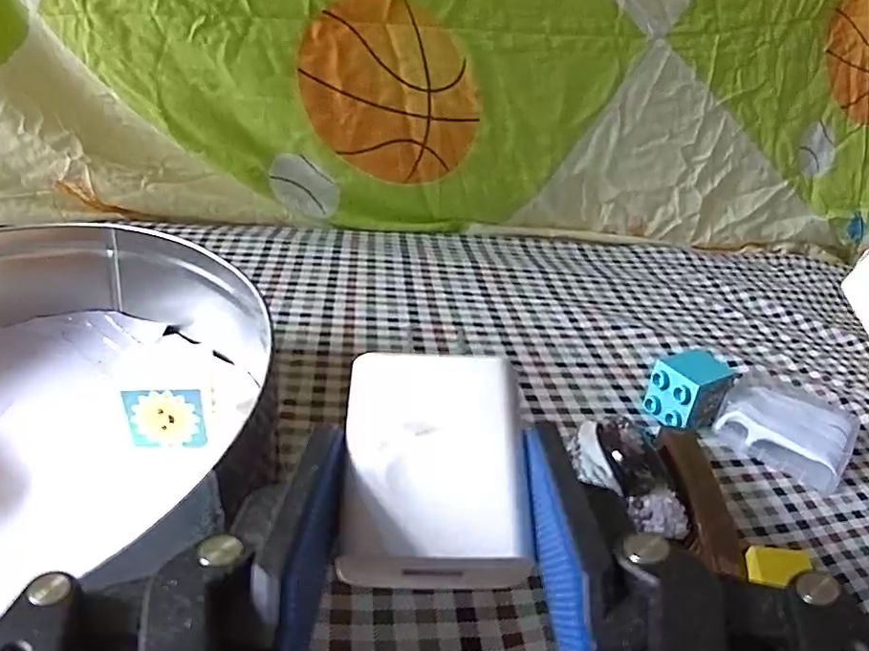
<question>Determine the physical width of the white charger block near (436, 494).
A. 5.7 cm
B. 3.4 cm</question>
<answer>B</answer>
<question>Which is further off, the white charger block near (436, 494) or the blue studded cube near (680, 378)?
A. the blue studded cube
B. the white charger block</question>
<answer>A</answer>
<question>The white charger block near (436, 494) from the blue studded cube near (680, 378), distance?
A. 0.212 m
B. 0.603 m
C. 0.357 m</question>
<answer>A</answer>
